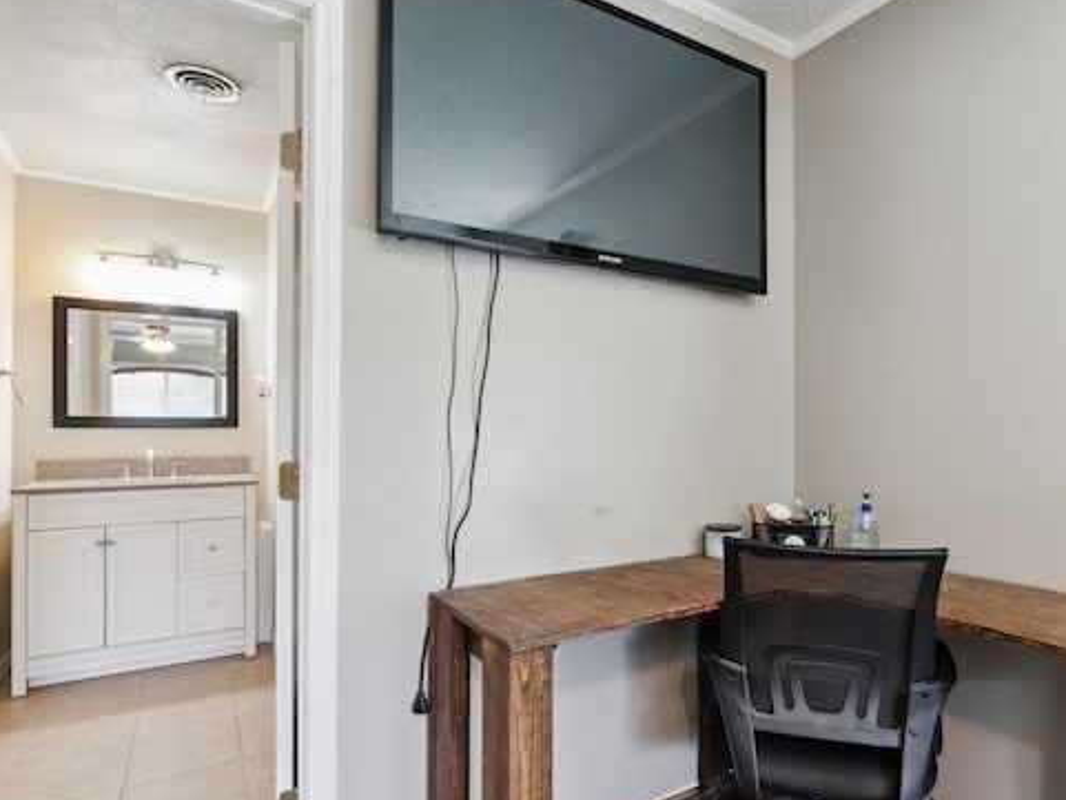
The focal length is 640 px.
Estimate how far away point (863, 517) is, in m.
1.940
